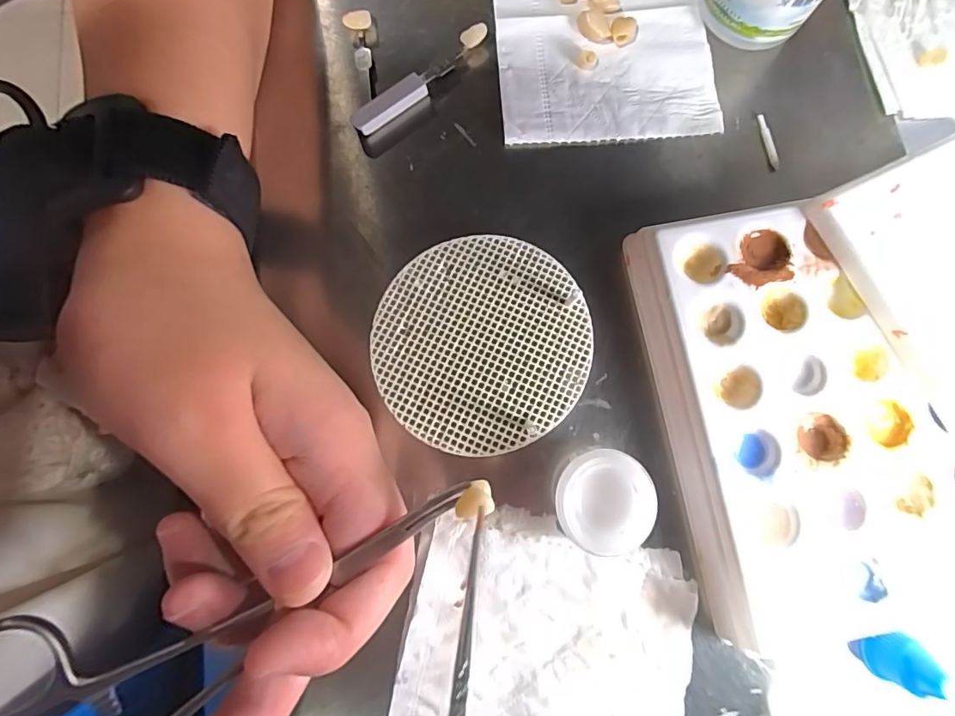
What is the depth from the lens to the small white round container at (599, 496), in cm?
16.1
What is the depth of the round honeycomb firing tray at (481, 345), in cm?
17.6
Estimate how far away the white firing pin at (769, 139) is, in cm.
20.2
